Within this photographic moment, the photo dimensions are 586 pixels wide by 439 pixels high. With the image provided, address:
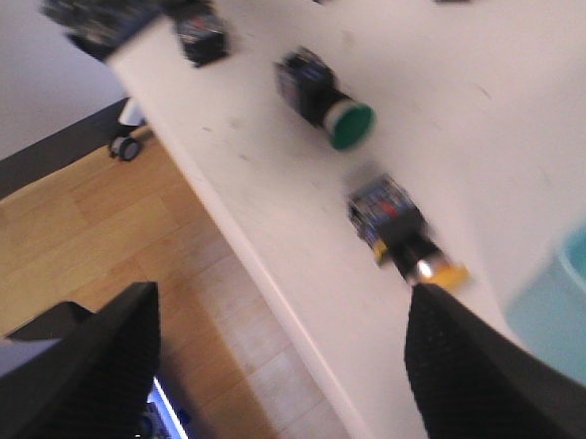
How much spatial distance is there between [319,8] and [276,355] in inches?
30.66

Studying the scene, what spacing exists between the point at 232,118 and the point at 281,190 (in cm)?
7.7

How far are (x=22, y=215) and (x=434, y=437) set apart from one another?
1276 millimetres

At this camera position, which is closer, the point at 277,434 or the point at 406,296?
the point at 406,296

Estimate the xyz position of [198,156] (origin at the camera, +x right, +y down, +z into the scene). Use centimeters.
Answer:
(-7.2, -4.8, 37.6)

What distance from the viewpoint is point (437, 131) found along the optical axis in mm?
384

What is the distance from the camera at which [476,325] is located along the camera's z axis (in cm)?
9.5

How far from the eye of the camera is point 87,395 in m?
0.077

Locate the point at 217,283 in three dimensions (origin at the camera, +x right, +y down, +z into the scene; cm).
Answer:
(-16.9, 14.4, 111.1)

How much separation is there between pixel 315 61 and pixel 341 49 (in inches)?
2.52

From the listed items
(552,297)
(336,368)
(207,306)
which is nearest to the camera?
(552,297)

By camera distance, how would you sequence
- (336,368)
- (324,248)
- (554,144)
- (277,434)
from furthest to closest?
(277,434) > (554,144) > (324,248) > (336,368)

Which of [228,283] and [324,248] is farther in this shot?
[228,283]

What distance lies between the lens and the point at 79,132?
1.168 m

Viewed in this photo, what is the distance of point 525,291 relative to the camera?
27.8cm

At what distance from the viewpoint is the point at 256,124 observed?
0.388 meters

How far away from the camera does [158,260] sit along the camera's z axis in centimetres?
113.0

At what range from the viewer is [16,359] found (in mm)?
687

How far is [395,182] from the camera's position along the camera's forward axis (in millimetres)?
365

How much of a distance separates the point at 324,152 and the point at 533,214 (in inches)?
6.06

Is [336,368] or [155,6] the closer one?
[336,368]

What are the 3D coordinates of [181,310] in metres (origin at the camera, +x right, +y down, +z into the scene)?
(-0.243, 0.199, 1.085)

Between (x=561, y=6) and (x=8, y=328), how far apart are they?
3.738ft
